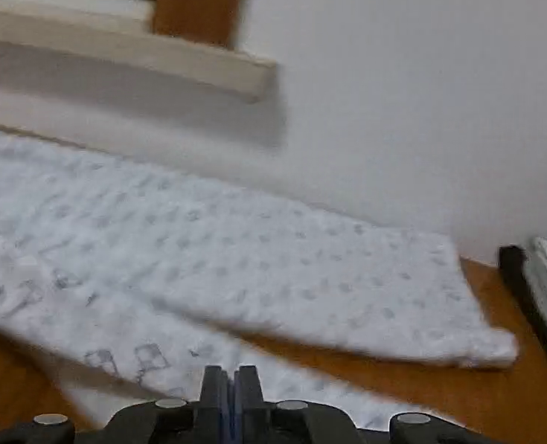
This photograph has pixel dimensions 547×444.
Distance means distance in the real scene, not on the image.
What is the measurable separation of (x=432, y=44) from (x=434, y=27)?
15 mm

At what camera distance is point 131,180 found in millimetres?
423

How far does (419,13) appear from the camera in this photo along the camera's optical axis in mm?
424

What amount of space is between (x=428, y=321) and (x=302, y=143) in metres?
0.196

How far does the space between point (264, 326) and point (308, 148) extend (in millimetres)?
222

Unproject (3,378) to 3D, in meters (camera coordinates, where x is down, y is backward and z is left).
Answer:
(0.064, -0.205, 0.111)

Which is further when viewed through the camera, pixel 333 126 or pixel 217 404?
pixel 333 126

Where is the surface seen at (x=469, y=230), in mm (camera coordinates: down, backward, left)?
(6, -483, -176)

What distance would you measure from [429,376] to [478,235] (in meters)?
0.223

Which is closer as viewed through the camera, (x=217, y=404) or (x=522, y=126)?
(x=217, y=404)

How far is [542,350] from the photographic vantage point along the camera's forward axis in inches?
14.20

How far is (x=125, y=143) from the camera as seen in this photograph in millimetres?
488

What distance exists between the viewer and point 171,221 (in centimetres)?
38.1

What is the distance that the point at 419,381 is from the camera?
290mm

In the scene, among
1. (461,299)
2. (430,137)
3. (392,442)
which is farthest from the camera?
(430,137)

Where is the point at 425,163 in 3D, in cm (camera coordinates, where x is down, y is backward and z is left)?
(-5.1, -46.7, -13.1)

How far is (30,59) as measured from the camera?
0.467 m

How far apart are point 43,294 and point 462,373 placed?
234mm

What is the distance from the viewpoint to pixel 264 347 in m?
0.279

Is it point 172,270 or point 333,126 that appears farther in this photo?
point 333,126

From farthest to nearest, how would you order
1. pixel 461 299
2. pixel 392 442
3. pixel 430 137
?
1. pixel 430 137
2. pixel 461 299
3. pixel 392 442

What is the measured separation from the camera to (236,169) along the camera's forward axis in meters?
0.486

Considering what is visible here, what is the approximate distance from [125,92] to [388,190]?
0.244 meters
